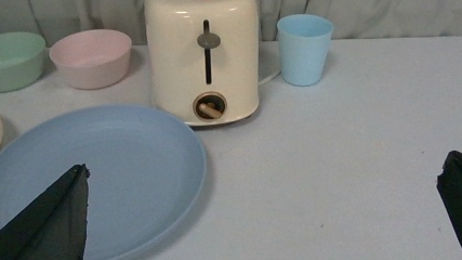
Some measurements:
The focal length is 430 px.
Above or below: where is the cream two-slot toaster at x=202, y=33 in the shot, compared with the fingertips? above
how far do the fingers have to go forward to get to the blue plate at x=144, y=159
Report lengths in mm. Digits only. 289
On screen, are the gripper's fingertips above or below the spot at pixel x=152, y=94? below
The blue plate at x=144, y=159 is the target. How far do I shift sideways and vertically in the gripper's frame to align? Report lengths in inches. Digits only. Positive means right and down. (-3.3, 10.1)
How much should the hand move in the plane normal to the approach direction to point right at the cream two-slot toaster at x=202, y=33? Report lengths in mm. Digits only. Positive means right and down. (-19, 127)
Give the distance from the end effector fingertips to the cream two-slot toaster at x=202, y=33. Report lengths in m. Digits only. 0.368
